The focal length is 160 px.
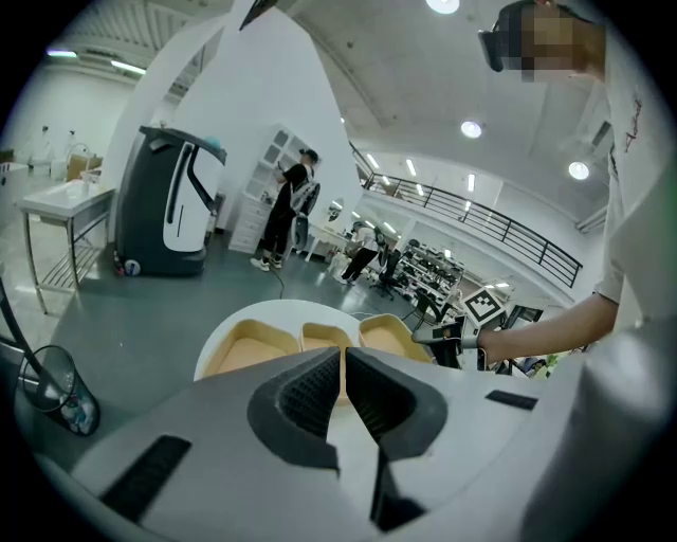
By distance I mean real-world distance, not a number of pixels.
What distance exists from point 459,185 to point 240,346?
815.9 cm

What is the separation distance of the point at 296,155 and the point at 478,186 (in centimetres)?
667.8

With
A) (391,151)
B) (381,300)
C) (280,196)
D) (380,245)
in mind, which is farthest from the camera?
(391,151)

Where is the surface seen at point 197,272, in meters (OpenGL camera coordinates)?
(-1.246, -0.038, -1.116)

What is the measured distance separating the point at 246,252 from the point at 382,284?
328.2 centimetres

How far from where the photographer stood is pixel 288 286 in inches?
75.91

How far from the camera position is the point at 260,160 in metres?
1.840

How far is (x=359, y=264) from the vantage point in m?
3.093

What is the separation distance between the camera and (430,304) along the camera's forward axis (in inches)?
86.00

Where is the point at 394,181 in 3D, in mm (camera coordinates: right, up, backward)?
(2134, 3488, -5798)

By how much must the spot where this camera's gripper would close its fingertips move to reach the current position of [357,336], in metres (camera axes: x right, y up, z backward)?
(0.039, -0.143, -0.330)

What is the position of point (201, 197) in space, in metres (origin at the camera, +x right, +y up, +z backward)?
(-1.021, 0.520, -0.896)

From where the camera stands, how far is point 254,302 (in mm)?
1328

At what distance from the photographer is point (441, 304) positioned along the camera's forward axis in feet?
14.120

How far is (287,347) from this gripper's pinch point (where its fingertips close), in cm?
20.2

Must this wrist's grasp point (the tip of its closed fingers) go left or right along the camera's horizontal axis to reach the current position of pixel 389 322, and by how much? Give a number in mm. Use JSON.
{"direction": "right", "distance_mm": 118}

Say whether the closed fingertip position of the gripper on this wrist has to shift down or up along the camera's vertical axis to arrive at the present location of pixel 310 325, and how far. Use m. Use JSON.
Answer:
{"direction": "down", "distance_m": 0.065}

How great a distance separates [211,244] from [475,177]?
791.1 centimetres

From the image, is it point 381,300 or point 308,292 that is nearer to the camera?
point 308,292

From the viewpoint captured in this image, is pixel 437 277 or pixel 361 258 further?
pixel 437 277

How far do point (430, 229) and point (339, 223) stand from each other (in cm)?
310.9

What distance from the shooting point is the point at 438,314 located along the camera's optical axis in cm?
211.2

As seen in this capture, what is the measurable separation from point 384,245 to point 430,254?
8.324ft

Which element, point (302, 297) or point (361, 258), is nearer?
point (302, 297)

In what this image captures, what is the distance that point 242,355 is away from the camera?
0.707ft

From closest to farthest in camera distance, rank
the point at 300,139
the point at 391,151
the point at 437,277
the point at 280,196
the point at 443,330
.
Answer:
the point at 443,330 < the point at 280,196 < the point at 300,139 < the point at 437,277 < the point at 391,151

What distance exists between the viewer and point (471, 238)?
12.085 feet
